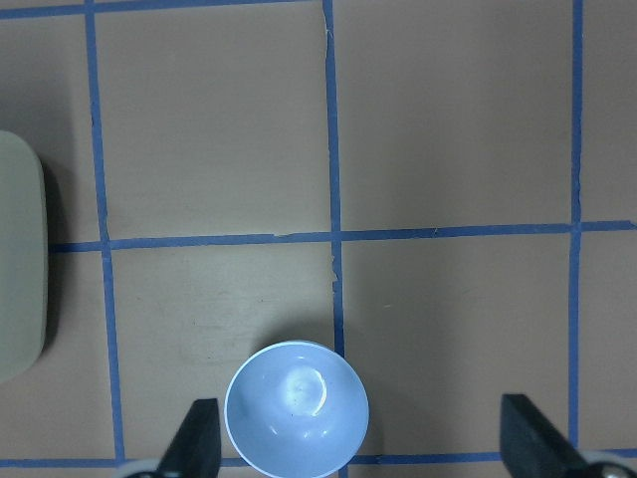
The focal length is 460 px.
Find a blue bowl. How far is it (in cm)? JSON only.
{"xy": [297, 408], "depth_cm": 49.0}
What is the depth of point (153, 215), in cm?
48.0
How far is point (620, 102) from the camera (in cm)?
45.5
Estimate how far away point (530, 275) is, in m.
0.470
